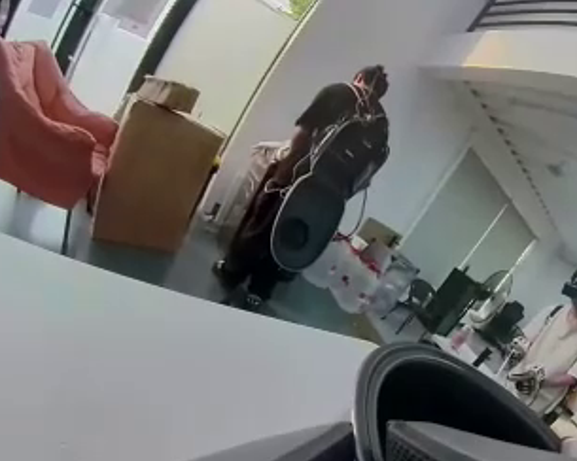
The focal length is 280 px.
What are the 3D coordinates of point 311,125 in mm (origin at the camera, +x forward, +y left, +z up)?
(1418, -98, 522)

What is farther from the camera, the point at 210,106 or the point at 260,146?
the point at 210,106

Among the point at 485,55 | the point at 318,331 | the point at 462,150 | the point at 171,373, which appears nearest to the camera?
the point at 171,373

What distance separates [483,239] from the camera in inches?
153.50

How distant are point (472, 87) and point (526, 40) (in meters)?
1.205

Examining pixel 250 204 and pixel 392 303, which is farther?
pixel 392 303

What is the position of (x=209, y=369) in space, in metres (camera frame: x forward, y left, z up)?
(0.298, 0.094, -0.149)

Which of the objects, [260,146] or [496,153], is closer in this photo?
[260,146]

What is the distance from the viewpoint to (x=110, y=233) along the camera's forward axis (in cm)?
163.7

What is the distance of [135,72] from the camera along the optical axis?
240.9 cm

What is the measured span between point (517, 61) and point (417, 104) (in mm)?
1236

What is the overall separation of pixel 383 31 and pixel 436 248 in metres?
2.841

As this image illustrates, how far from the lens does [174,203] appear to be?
5.733ft

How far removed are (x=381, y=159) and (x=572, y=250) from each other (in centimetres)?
558.1

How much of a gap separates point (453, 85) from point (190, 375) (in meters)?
3.602

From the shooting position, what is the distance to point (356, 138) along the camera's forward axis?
1.321 m

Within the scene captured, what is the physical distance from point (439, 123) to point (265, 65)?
1.950 meters

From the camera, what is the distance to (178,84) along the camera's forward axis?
1429 mm

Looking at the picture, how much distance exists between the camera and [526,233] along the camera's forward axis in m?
4.096

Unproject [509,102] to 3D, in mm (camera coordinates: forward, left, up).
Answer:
(2346, -2182, 1464)

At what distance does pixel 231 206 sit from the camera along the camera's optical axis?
8.033 ft

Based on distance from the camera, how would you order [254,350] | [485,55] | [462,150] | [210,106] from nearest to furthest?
[254,350] → [485,55] → [210,106] → [462,150]

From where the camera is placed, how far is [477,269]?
4157 millimetres
